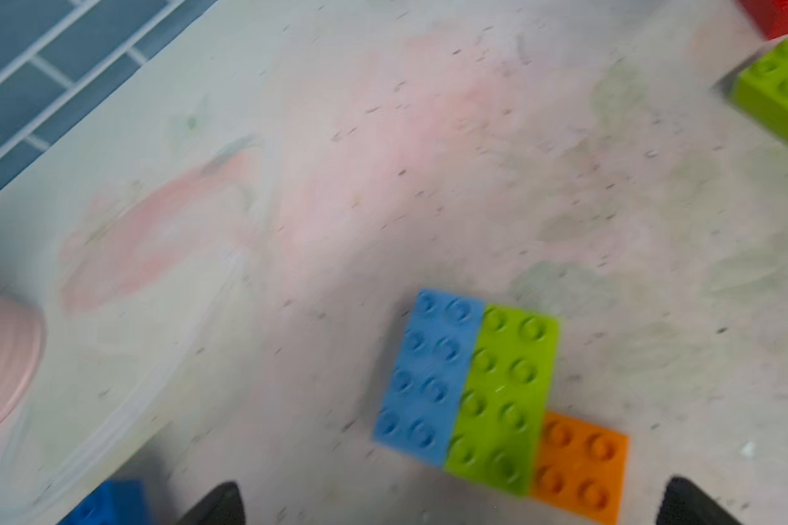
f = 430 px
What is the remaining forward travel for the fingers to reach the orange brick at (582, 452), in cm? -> Around 4.7 centimeters
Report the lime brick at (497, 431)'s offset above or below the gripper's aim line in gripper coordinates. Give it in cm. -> 4.2 centimeters down
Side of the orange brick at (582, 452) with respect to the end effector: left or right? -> Right
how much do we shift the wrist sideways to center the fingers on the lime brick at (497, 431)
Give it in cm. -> 1.7 centimeters to the right
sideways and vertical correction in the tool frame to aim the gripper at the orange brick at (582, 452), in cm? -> 4.8 centimeters to the right, 4.9 centimeters down
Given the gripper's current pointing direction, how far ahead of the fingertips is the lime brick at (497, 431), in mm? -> Around 50 millimeters
